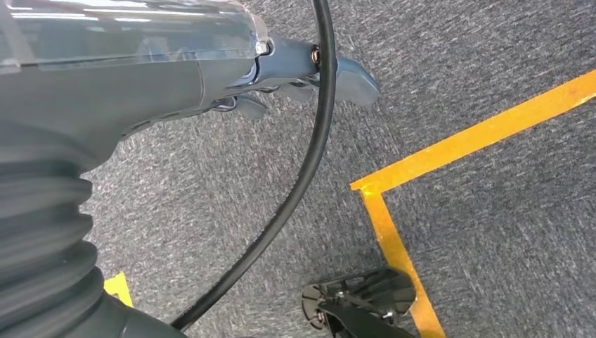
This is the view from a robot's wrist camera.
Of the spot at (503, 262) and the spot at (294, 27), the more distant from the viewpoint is the spot at (294, 27).
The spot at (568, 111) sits 559 mm from the camera.
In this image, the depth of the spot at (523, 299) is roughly 570 mm.
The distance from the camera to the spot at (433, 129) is 635 mm.
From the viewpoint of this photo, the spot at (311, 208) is 721 mm away.
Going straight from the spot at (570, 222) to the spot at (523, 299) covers 168 mm.
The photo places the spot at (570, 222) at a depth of 549 mm.
